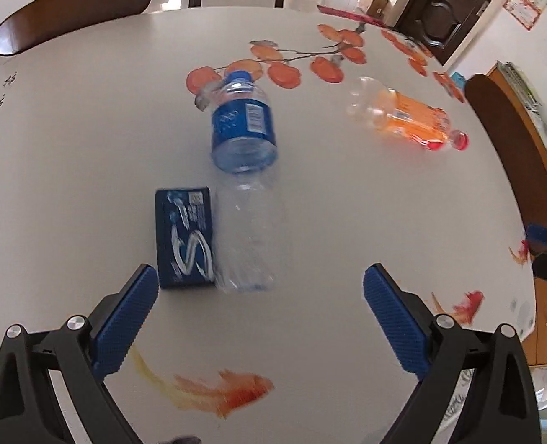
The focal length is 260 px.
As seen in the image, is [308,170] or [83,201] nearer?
[83,201]

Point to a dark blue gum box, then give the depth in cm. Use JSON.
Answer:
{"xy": [185, 238], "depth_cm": 21.3}

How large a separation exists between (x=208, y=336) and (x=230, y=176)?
0.516 ft

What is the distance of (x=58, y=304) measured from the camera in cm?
17.2

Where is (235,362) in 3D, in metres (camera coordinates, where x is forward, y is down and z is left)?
(0.202, 0.124, 0.032)

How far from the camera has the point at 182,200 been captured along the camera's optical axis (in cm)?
22.2

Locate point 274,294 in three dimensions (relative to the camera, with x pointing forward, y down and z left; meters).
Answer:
(0.231, 0.067, -0.001)

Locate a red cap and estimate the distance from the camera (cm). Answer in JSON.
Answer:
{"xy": [460, 141], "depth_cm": 31.0}

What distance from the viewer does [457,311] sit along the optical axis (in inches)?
10.30

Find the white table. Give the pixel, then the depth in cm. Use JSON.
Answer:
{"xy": [71, 172], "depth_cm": 21.6}

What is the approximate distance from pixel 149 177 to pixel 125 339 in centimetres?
19.9

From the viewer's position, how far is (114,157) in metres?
0.235

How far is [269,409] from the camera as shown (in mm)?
193

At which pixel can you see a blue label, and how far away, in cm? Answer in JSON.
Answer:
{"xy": [233, 120], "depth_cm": 23.3}

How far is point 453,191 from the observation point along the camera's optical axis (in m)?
0.324

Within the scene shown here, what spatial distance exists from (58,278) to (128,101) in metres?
0.227

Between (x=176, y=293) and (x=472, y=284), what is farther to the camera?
(x=472, y=284)

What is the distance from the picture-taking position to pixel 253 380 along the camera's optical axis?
20.0 centimetres

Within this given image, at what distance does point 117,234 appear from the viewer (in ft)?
0.696

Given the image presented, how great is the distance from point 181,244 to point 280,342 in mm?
125
